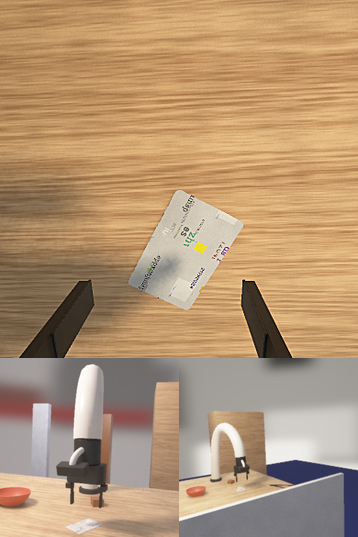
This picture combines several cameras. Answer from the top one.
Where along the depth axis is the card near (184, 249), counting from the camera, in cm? 15.6 cm
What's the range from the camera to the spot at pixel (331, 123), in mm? 137 mm
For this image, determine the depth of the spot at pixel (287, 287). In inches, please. 6.2 in
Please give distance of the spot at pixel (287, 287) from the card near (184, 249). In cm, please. 8.4 cm
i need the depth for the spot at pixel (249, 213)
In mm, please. 150 mm
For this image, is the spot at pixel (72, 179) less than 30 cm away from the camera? yes
